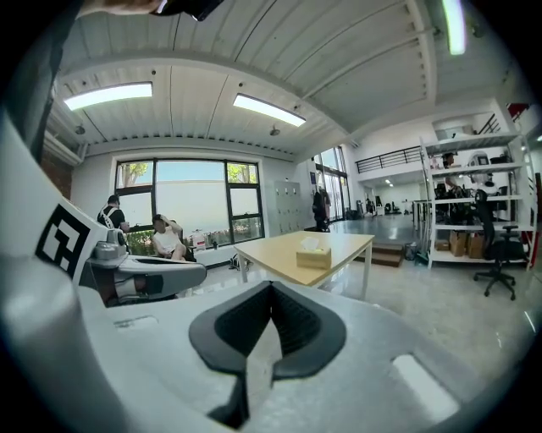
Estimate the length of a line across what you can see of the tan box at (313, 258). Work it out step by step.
Actual span: about 16.3 cm
Edges: (296, 258), (330, 258)
Span in pixels = 330 - 296 = 34 px
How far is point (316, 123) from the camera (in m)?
2.236
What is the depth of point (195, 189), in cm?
256.2
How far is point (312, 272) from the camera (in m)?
0.550
